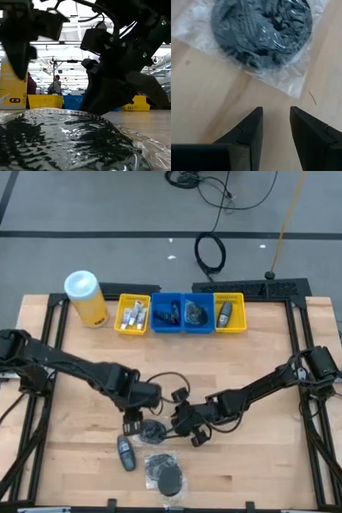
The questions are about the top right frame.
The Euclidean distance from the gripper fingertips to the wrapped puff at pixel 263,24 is 7.1 cm.
